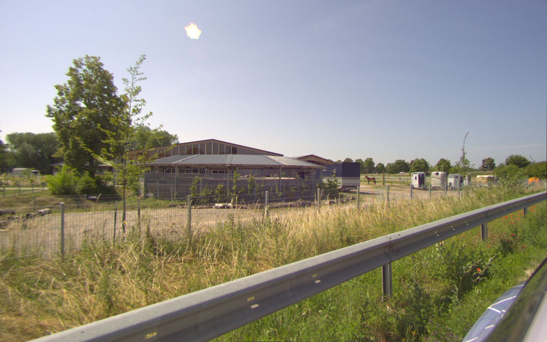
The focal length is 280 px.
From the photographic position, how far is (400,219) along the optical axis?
9.12 meters

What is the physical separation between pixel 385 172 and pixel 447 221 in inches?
1876

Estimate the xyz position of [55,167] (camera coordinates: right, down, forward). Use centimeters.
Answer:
(-1854, -4, 2447)

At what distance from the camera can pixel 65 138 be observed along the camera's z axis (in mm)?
30951

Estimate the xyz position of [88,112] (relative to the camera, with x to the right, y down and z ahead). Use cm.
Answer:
(-1828, -538, 2845)

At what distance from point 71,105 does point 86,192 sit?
1140cm

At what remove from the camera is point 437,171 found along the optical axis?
45.4 metres

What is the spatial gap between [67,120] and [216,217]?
2814 centimetres

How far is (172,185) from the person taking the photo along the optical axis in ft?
71.1

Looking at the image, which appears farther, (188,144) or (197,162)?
(188,144)

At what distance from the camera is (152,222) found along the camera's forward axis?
12.6 m

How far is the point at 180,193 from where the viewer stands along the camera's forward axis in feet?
70.2

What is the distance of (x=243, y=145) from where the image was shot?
165ft

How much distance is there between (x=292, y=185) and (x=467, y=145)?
47.3 ft

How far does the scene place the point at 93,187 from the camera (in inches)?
1056

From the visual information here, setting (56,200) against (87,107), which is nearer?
(56,200)

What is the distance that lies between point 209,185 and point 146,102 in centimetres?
1433

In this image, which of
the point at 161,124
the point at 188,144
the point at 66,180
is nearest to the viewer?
the point at 161,124

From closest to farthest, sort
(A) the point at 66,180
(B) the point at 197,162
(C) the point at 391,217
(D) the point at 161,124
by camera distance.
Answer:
1. (D) the point at 161,124
2. (C) the point at 391,217
3. (B) the point at 197,162
4. (A) the point at 66,180

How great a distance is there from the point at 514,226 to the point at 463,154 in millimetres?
18748

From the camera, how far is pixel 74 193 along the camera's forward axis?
80.2 feet

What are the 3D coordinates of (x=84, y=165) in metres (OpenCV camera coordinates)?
(-19.38, -0.21, 29.53)
